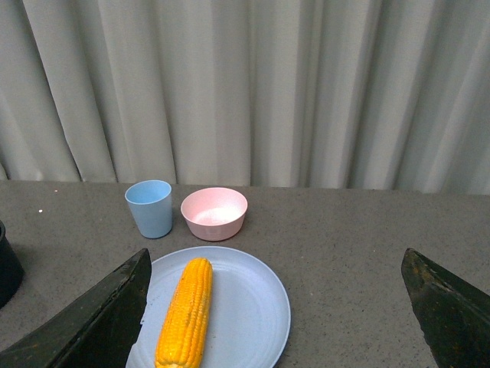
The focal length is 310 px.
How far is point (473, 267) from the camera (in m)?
0.47
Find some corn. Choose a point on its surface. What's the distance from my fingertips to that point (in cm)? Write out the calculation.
Where the fingertips would meet: at (269, 256), depth ≈ 10.0 cm
Corn: at (186, 314), depth ≈ 34.7 cm
Forward = object depth - fingertip depth = 34.7 - 10.0 = 24.7 cm
Right of the fingertips ≈ -7.5 cm
Down from the fingertips ≈ 12.2 cm
Distance = √(forward² + right² + down²) = √(24.7² + (-7.5)² + 12.2²) = 28.6 cm
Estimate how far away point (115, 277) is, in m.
0.08
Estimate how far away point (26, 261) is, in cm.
49.9
